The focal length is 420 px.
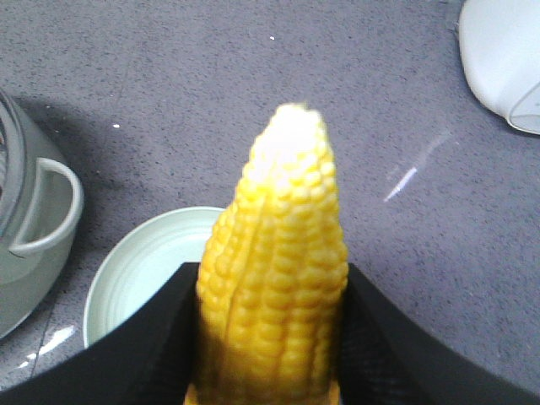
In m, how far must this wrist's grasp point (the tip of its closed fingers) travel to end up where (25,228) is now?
0.252

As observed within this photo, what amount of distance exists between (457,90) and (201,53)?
320mm

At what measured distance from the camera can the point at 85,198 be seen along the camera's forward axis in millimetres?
423

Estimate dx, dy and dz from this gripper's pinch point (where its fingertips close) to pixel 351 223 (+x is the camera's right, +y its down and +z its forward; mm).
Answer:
(87, 5, 320)

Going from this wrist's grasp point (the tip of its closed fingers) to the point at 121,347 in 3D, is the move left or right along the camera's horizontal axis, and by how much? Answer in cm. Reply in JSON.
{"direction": "left", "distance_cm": 2.6}

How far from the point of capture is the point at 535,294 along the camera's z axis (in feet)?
1.385

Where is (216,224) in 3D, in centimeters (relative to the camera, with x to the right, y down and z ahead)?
(-1.4, 0.9, 10.8)

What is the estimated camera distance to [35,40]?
495 mm

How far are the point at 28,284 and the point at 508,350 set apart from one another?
1.431 ft

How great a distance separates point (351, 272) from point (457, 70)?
0.508 m

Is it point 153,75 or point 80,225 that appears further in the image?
point 153,75

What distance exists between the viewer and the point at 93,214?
419mm

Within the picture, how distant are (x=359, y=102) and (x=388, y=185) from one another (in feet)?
0.367

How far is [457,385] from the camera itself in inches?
2.50

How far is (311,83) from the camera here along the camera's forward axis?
0.510 meters

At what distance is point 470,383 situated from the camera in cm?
6.4

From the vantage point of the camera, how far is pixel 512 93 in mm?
452

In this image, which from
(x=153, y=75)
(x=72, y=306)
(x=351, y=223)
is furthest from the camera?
(x=153, y=75)

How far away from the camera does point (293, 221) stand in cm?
9.2

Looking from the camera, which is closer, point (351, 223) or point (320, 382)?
point (320, 382)

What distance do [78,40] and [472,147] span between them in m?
0.482

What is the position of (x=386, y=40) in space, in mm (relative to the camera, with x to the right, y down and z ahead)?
(154, -196, 549)

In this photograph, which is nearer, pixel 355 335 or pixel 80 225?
pixel 355 335

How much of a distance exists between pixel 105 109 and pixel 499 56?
1.437 ft

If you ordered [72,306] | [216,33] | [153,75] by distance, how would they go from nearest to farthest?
[72,306] → [153,75] → [216,33]

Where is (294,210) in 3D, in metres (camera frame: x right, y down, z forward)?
(0.006, 0.005, 0.092)

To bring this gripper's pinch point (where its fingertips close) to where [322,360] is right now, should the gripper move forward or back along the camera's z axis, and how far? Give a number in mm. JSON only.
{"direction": "back", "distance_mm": 22}
